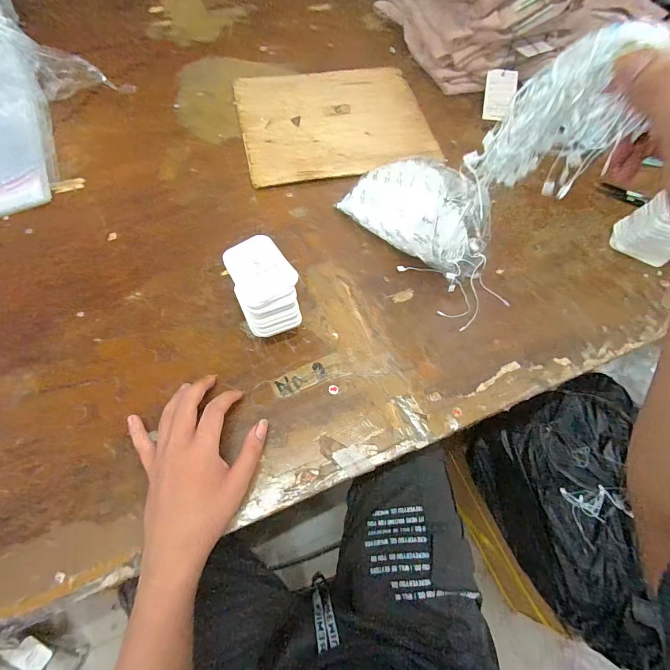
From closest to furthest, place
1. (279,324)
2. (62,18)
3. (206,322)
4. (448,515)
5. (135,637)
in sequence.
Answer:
(135,637), (279,324), (206,322), (448,515), (62,18)

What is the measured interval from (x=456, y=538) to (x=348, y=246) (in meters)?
0.41

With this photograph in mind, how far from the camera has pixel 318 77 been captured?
62.2 cm

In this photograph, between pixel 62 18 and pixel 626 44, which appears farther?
pixel 62 18

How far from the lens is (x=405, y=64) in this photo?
0.65m

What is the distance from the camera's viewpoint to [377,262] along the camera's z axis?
0.47 m

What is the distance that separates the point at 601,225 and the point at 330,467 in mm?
496

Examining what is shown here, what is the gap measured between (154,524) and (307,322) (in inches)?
9.44

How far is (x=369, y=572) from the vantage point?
44.3cm

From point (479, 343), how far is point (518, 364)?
47 mm

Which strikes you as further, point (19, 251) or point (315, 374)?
point (19, 251)

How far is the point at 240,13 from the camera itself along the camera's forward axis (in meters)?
0.70

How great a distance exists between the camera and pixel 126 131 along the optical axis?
1.813 ft

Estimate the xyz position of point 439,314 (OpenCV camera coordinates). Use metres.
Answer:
(0.125, -0.025, 0.444)

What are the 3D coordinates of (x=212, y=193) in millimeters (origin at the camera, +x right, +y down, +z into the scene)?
(-168, -193, 508)

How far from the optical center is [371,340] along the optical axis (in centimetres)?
42.3

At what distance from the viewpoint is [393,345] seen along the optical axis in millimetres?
422

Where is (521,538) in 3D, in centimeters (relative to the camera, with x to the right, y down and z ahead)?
(39.0, 42.4, 77.4)

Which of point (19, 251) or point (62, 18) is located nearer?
point (19, 251)

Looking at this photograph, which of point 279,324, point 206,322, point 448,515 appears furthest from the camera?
point 448,515

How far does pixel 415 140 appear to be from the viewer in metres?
0.57

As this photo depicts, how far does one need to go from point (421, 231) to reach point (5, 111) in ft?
2.31

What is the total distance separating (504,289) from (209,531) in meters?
0.41
